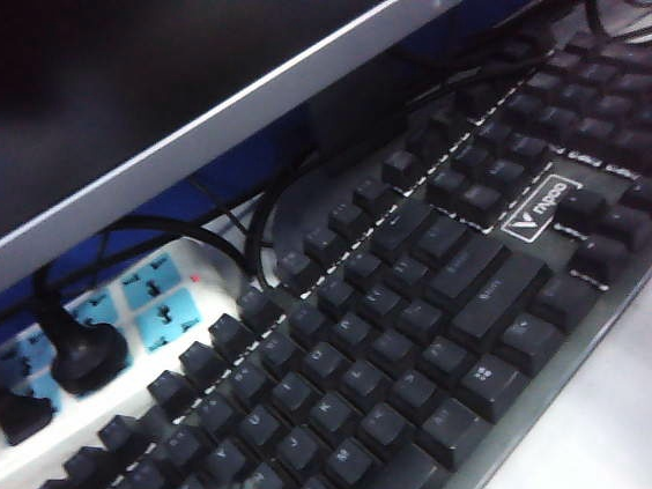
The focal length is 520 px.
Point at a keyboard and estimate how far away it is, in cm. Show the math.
Location: (450, 295)
Endpoints: (283, 256), (493, 471)
Size in pixels = √((493 - 283)² + (471 - 256)²) = 301 px
Actual size ≈ 13.2 cm
Distance from the camera = focal length × actual size / size in pixels = 520 × 13.2 / 301 = 22.8 cm
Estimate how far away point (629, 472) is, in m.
0.199
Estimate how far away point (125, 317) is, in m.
0.301
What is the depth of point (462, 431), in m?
0.192
